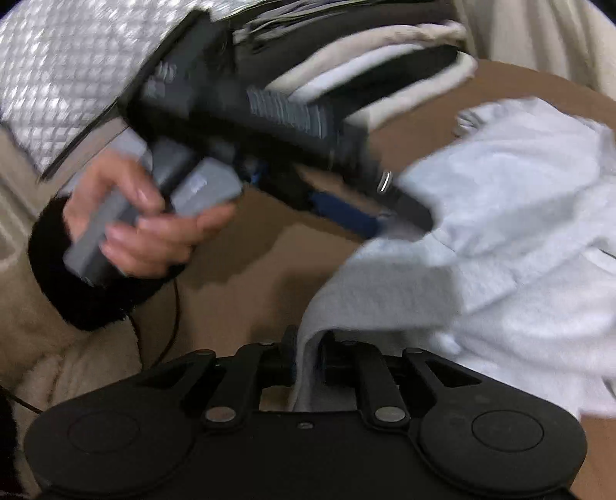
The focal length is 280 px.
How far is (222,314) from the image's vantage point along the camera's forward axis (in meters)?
0.274

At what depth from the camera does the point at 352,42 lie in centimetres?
31.7

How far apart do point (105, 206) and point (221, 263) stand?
0.195m

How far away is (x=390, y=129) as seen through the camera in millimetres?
375

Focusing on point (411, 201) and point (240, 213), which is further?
point (240, 213)

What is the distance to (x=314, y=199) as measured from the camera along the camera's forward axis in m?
0.205

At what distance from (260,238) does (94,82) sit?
3.147 feet

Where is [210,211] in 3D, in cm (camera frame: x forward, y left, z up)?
(14.9, 5.0, 2.9)

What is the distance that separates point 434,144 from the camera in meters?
0.307

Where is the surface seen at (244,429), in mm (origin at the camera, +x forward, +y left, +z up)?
(52, 12, -34)

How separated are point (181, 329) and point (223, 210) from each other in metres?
0.186

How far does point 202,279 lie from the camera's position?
32.5 centimetres

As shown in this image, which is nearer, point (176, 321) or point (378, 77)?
point (176, 321)

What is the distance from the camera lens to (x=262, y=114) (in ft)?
0.302

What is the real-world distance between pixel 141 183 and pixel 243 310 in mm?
164

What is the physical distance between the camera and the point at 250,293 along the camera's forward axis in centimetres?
27.7

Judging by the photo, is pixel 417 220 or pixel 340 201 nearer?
pixel 417 220

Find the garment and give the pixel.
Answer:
[500,230]
